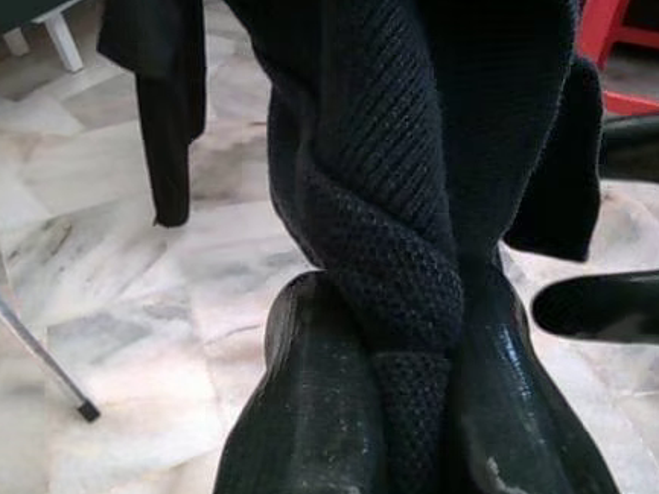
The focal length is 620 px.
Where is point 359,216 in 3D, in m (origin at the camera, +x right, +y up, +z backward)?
(0.003, 0.003, -0.066)

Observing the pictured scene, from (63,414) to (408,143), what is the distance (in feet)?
3.561

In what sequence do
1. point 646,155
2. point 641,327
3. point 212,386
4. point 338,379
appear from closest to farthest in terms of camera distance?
point 338,379 < point 641,327 < point 646,155 < point 212,386

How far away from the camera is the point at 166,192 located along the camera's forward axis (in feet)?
3.930

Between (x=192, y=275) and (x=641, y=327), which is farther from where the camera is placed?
(x=192, y=275)

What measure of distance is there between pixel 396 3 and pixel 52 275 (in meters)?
1.298

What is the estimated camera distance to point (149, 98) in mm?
1044

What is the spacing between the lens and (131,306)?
3.814ft

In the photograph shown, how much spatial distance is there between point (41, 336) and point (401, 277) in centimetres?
120.2

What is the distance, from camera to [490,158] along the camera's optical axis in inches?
3.30

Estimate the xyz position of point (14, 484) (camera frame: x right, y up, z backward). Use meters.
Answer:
(-0.480, -0.362, -0.939)

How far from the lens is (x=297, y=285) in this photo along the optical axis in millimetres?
83

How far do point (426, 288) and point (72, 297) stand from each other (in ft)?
4.060

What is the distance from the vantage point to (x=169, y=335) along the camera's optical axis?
1.105 meters

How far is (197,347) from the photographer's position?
3.546ft

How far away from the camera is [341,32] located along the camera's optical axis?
67mm

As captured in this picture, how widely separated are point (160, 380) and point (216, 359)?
99mm

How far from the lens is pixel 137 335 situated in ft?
3.649

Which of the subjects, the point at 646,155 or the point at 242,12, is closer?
the point at 242,12

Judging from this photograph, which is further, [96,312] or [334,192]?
[96,312]

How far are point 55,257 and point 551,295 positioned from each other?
1270 mm

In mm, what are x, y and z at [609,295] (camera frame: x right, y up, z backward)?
(70, -12, -152)

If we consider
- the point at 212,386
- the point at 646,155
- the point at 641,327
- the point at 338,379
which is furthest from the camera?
the point at 212,386
